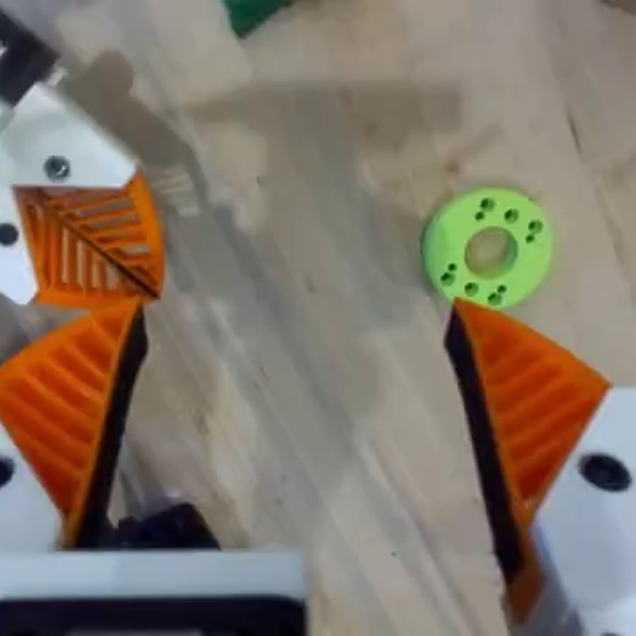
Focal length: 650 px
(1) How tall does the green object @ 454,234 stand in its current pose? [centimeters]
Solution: 2.1
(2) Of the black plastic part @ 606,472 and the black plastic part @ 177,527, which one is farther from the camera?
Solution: black plastic part @ 177,527
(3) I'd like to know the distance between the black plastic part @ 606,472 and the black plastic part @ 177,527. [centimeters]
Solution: 48.3
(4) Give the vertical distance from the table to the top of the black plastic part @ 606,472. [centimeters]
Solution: 38.3
